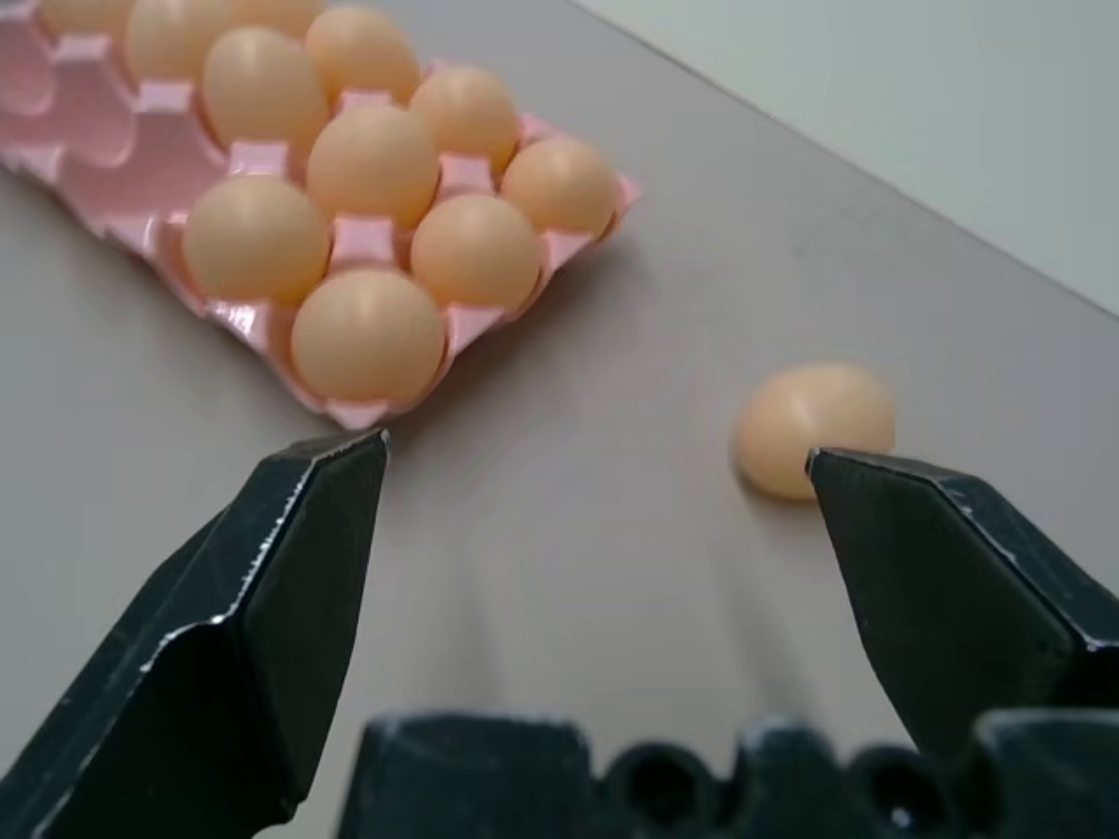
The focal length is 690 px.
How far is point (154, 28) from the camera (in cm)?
23.3
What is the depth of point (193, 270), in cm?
19.4
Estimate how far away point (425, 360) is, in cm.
18.4
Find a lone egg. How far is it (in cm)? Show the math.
Position in the image: (813, 430)
Opposite edges: (739, 473), (882, 381)
Size in the image = sqrt((882 - 739)^2 + (473 - 381)^2) = 170 px
Real size ≈ 4.9 cm
Depth = focal length * real size / size in the image = 690 * 4.9 / 170 = 19.9 cm
